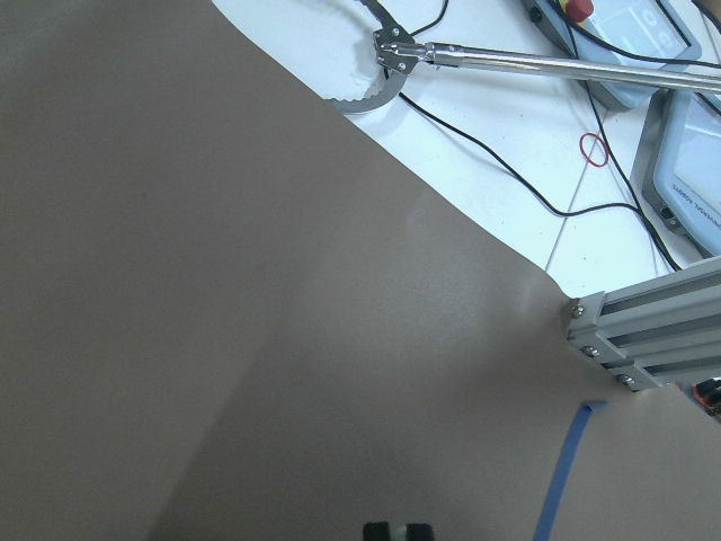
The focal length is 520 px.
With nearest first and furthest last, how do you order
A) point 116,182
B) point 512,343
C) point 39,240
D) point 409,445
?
point 39,240, point 116,182, point 409,445, point 512,343

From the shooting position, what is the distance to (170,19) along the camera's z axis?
28.4 cm

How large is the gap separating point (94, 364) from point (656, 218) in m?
0.59

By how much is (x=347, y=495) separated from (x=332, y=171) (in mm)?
172

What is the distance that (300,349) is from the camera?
0.26 meters

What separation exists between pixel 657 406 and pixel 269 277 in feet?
0.91

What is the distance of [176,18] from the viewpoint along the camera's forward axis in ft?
0.94

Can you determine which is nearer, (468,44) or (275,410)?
(275,410)

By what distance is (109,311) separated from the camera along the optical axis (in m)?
0.23

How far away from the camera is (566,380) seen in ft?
1.07

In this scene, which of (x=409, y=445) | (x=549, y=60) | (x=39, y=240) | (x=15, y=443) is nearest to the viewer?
(x=15, y=443)

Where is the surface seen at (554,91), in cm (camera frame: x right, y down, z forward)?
(21.4, -20.0, 57.7)

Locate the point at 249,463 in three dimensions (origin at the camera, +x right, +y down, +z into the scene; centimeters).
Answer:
(-5.0, 8.6, 23.6)

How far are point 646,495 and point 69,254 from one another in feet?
1.17

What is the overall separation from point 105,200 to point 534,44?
1.691 feet

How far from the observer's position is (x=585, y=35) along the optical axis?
0.57 meters

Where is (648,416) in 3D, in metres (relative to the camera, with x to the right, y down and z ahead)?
(0.192, 0.095, 0.349)

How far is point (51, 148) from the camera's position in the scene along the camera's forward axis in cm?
23.9

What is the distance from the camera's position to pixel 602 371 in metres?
0.34

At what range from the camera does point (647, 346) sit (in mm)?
305

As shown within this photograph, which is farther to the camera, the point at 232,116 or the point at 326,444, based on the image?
the point at 232,116

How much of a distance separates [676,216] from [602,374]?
12.89 inches

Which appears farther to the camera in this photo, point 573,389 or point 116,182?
point 573,389
